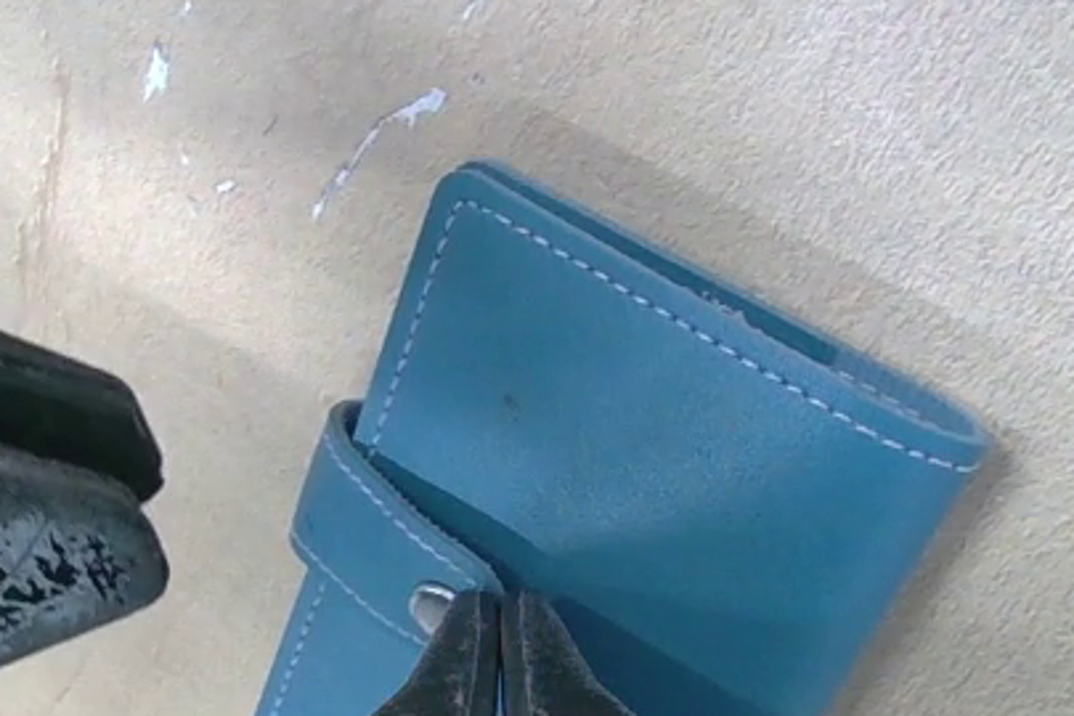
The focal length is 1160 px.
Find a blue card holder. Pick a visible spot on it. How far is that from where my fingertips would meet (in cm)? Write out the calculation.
Where the fingertips would meet: pixel (499, 612), depth ≈ 15.0 cm
Blue card holder: pixel (627, 449), depth ≈ 14.1 cm
Ahead = object depth − fingertip depth = 14.1 − 15.0 = -0.9 cm
Right of the fingertips ≈ 1.6 cm
Down from the fingertips ≈ -2.1 cm
Total distance = √(ahead² + right² + down²) = √((-0.9)² + 1.6² + (-2.1)²) = 2.8 cm
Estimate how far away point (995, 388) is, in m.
0.13
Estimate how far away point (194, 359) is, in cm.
20.0
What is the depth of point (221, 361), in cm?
19.7
